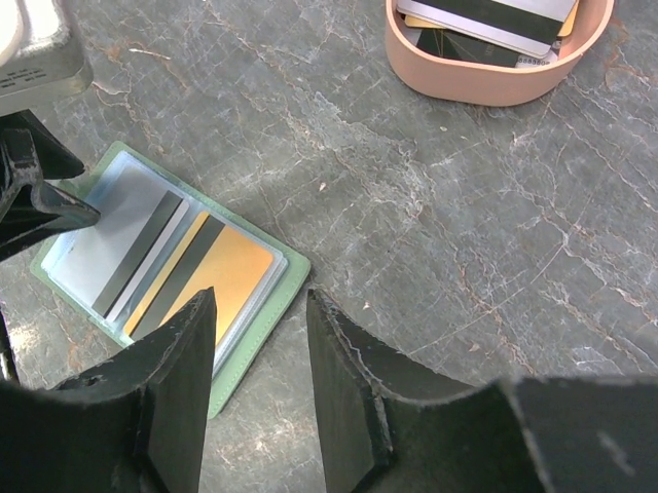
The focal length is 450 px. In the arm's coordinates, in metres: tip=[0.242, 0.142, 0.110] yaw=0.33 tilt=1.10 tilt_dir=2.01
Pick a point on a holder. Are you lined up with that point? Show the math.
Holder: pixel (271, 305)
Spot straight below the gripper: (298, 315)
Gap right in the image: about -0.014 m
Gap up in the image: about 0.005 m
Image right, in the arm's axes = (cos(yaw), sin(yaw)) = (cos(0.33), sin(0.33)) = (0.946, 0.324)
Image up, in the arm's axes = (-sin(yaw), cos(yaw)) = (-0.324, 0.946)
Move = gap right * image right + gap up * image up = -0.014 * (0.946, 0.324) + 0.005 * (-0.324, 0.946) = (-0.015, 0.000) m
Target = tip + move = (0.242, 0.142) + (-0.015, 0.000) = (0.227, 0.142) m
Distance to move = sqrt((-0.015)^2 + 0.000^2) = 0.015 m
Lined up (within 0.02 m)? 0.015 < 0.02, so yes
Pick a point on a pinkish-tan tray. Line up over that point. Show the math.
Pinkish-tan tray: pixel (489, 77)
Spot straight below the gripper: (298, 315)
Gap right in the image: about 0.099 m
Gap up in the image: about 0.110 m
Image right, in the arm's axes = (cos(yaw), sin(yaw)) = (cos(0.33), sin(0.33)) = (0.946, 0.324)
Image up, in the arm's axes = (-sin(yaw), cos(yaw)) = (-0.324, 0.946)
Move = gap right * image right + gap up * image up = 0.099 * (0.946, 0.324) + 0.110 * (-0.324, 0.946) = (0.058, 0.136) m
Target = tip + move = (0.242, 0.142) + (0.058, 0.136) = (0.300, 0.278) m
Distance to move = sqrt(0.058^2 + 0.136^2) = 0.148 m
Lined up before the move (within 0.02 m)? 0.148 >= 0.02, so no
